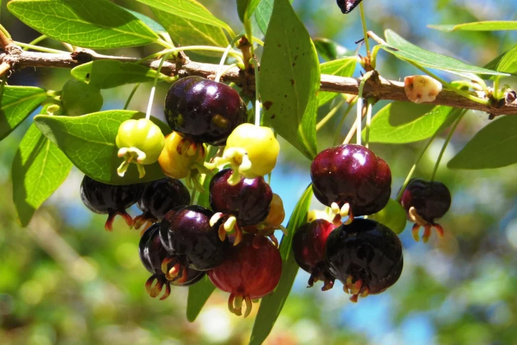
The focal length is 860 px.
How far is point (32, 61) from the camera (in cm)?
25.5
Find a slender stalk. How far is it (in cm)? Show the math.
Position in the image: (193, 48)
Edge pixels: (136, 62), (239, 52)
Span in the image = √((239 - 136)² + (62 - 52)²) = 103 px
Real span ≈ 3.0 cm
Depth = focal length × real span / span in the image = 860 × 3.0 / 103 = 25.0 cm
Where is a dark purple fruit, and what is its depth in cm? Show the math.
Position in the image: (204, 110)
Edge pixels: (165, 100), (246, 120)
Span in the image = √((246 - 165)² + (120 - 100)²) = 83 px
Real span ≈ 2.1 cm
Depth = focal length × real span / span in the image = 860 × 2.1 / 83 = 21.8 cm
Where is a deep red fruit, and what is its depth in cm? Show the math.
Position in the image: (248, 272)
Edge pixels: (228, 307), (270, 241)
Span in the image = √((270 - 228)² + (307 - 241)²) = 78 px
Real span ≈ 2.1 cm
Depth = focal length × real span / span in the image = 860 × 2.1 / 78 = 23.2 cm
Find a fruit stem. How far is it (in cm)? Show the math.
Position in the image: (415, 165)
Edge pixels: (396, 199), (449, 115)
Span in the image = √((449 - 396)² + (199 - 115)²) = 99 px
Real span ≈ 3.1 cm
Depth = focal length × real span / span in the image = 860 × 3.1 / 99 = 26.9 cm
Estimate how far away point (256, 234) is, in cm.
23.0
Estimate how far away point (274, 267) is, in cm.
22.8
